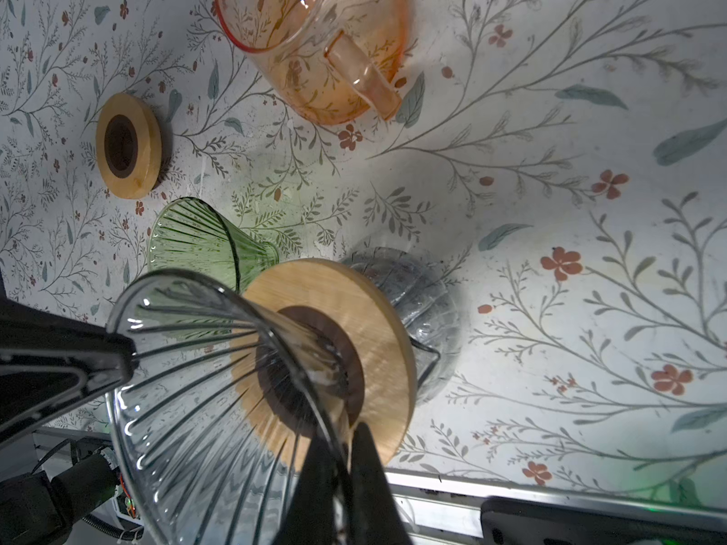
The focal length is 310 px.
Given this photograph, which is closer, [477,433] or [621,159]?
[621,159]

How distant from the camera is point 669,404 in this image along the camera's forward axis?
18.0 cm

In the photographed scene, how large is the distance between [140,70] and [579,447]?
501mm

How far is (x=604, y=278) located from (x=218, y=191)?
31.1 cm

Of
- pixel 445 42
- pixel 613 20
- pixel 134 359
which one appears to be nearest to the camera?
pixel 134 359

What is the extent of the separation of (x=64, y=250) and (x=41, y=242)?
0.243ft

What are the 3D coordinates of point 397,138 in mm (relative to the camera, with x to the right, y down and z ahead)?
(24, -90, 219)

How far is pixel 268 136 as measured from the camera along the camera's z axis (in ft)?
0.858

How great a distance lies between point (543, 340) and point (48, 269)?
0.661 metres

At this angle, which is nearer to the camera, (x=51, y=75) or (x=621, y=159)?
(x=621, y=159)

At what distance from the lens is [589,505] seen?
0.202 metres

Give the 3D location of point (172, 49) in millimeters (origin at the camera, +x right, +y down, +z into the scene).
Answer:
(-193, -211, 293)

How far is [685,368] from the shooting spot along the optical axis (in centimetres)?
17.6

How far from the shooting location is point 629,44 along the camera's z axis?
16.6 centimetres

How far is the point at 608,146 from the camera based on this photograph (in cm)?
17.5

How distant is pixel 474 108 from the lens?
0.649 ft

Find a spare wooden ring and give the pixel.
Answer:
(128,143)

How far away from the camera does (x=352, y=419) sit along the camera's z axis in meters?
0.134
